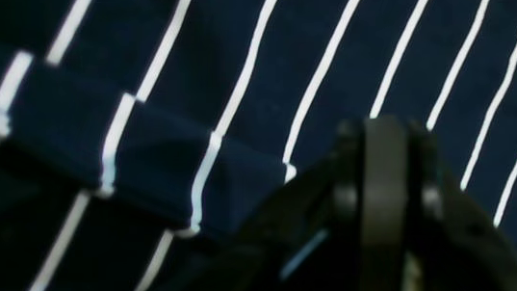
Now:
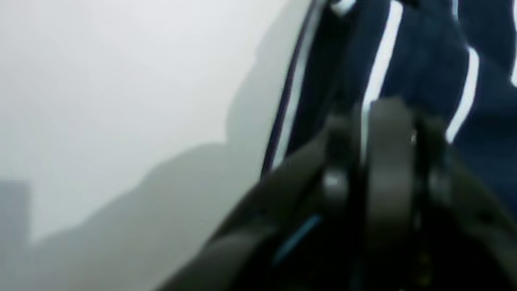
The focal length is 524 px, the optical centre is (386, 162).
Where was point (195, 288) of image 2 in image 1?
on the gripper
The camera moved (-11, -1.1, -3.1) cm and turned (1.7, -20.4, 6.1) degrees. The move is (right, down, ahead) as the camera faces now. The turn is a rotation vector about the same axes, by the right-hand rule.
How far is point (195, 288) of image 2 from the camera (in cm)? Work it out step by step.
In image 1: it moves with the camera, so can't triangulate
Depth by eye ~ 7.0 cm
